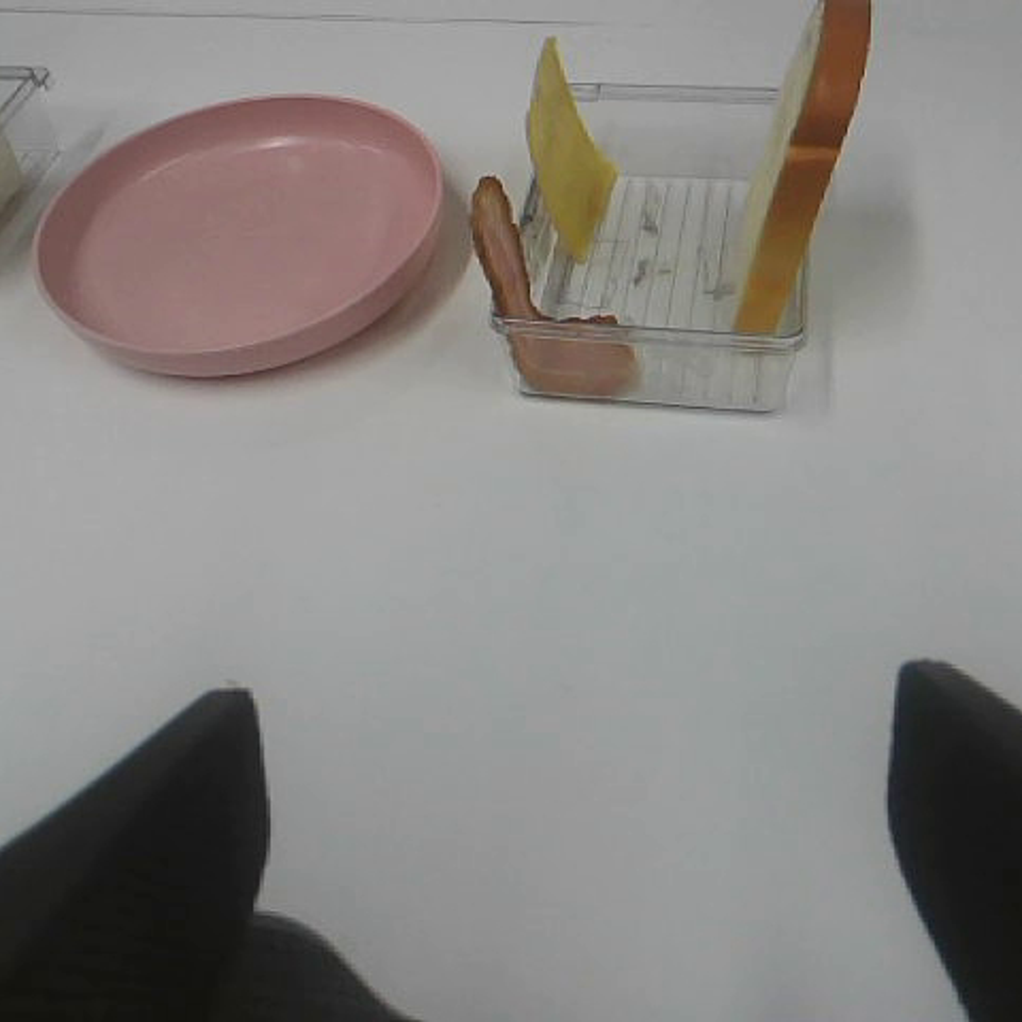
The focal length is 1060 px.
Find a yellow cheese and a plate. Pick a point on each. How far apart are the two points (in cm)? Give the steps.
Yellow cheese: at (575, 179), depth ≈ 54.1 cm
Plate: at (245, 233), depth ≈ 56.4 cm
Difference in the image plane ≈ 17.5 cm
Depth difference = 56.4 − 54.1 = 2.3 cm
Distance = √(difference in the image plane² + depth difference²) = √(17.5² + 2.3²) = 17.7 cm
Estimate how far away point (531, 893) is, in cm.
34.1
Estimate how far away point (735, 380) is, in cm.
45.2
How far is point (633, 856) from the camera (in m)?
0.346
